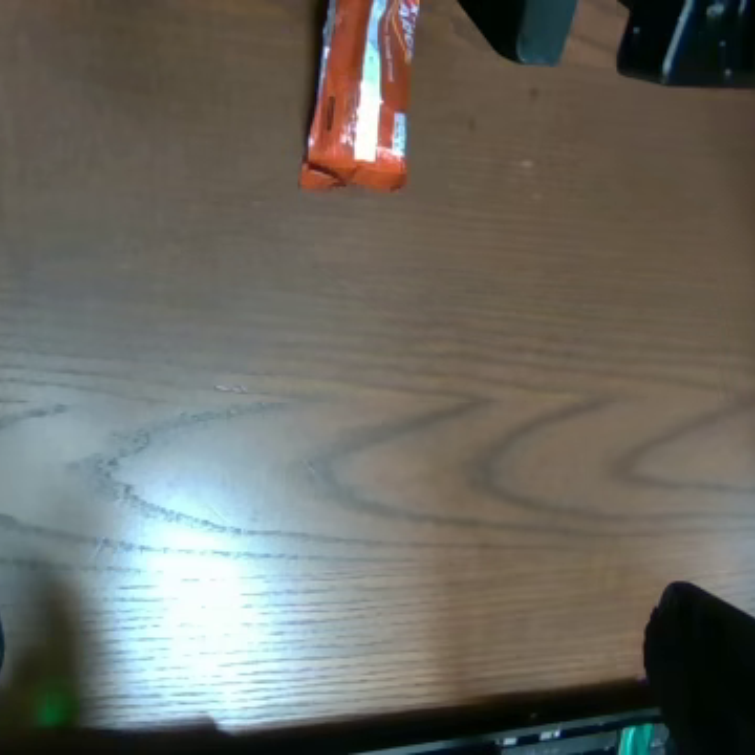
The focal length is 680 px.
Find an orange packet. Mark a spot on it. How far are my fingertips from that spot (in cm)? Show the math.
Where the fingertips would meet: pixel (312, 620), depth ≈ 9.5 cm
Orange packet: pixel (359, 124), depth ≈ 30.7 cm
Forward = object depth − fingertip depth = 30.7 − 9.5 = 21.2 cm
Right of the fingertips ≈ 1.9 cm
Down from the fingertips ≈ -14.8 cm
Distance = √(forward² + right² + down²) = √(21.2² + 1.9² + (-14.8)²) = 25.9 cm
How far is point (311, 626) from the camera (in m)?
0.393
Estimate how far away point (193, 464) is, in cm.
35.3
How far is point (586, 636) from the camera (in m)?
0.444
